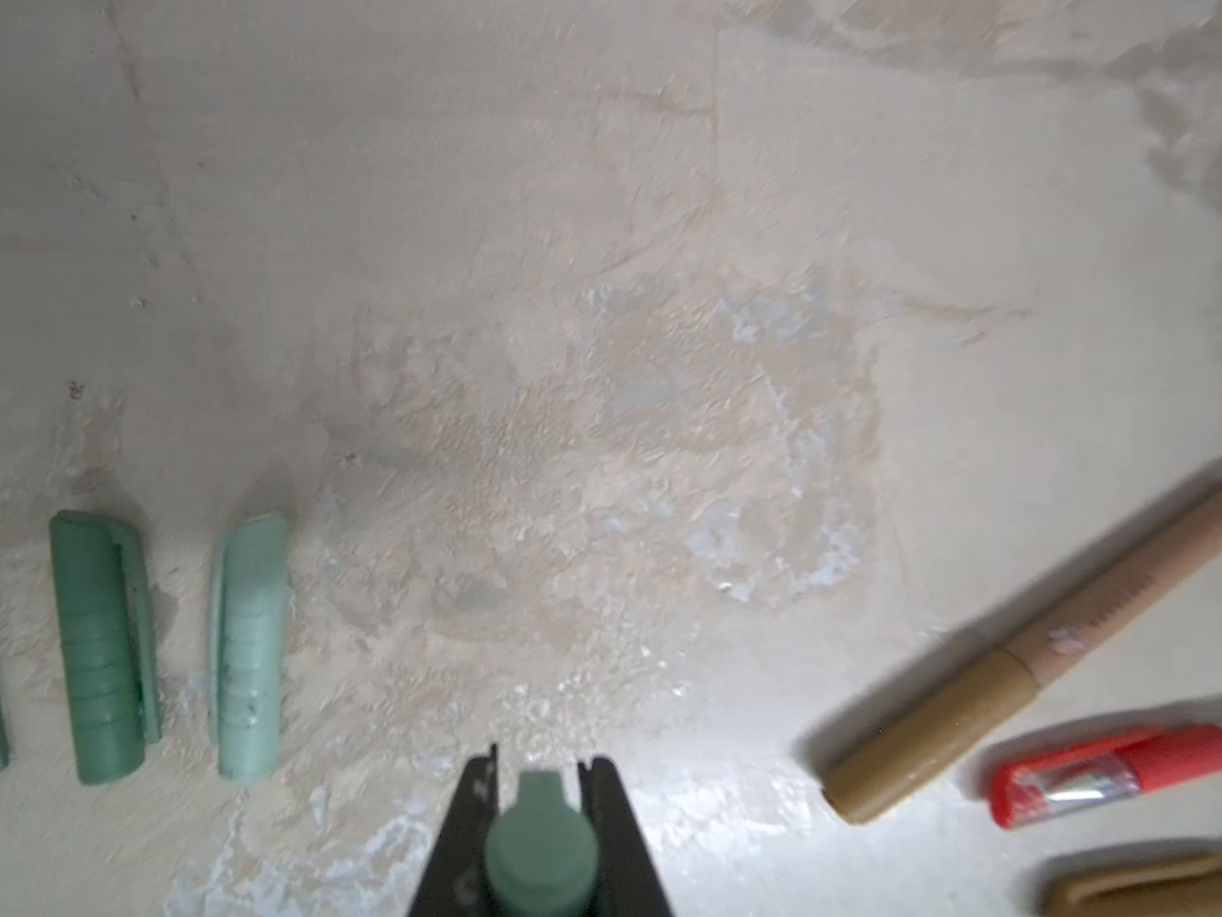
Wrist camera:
Give me the longest visible dimension of the pen cap at pixel (98, 579). Answer in cm.
Answer: 5.7cm
So which is further, the gold cap at pixel (1172, 903) or the pen cap at pixel (98, 579)?
Answer: the gold cap
What distance separates the gold pen at pixel (921, 743) from the camera, in cm?
Answer: 15.4cm
